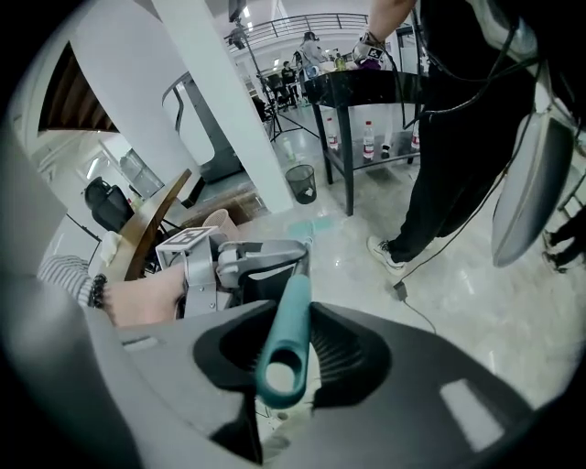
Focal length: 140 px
How far does the surface at (218, 199) lie from the point of view of this shot? -> 1124 mm.
From the surface at (309, 194), how far is the surface at (344, 190)? -> 327 mm.
At which pixel can you see a teal grip, and how far away, in millimetres? -> (286, 334), 61 mm
